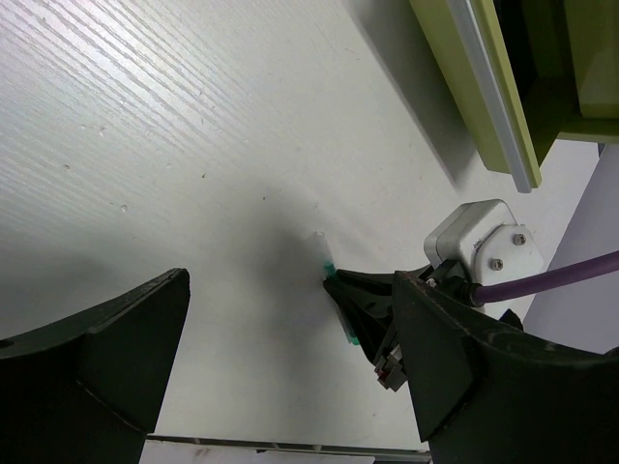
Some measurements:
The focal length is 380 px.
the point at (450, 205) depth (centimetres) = 43.3
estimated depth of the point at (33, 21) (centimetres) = 16.3
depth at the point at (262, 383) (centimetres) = 32.0
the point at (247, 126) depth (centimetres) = 24.3
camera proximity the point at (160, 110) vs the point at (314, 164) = point at (160, 110)
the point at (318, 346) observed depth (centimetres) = 35.3
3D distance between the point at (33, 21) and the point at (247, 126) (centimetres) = 11.6
